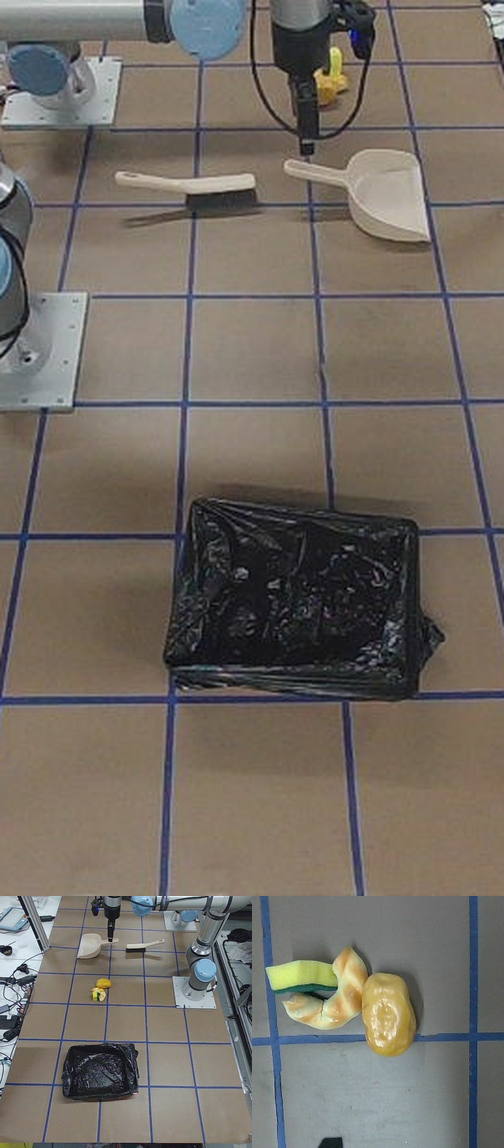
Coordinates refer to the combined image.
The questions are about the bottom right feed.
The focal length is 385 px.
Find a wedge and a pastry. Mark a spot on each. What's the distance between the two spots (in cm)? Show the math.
Wedge: at (300, 977), depth: about 40.1 cm
Pastry: at (349, 992), depth: about 42.8 cm
Difference in the image plane: about 4.7 cm
Depth difference = 42.8 - 40.1 = 2.7 cm
Straight-line distance = sqrt(difference in the image plane^2 + depth difference^2) = sqrt(4.7^2 + 2.7^2) = 5.4 cm
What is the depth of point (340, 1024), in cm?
44.1
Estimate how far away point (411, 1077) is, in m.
0.46
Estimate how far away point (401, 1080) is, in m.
0.47
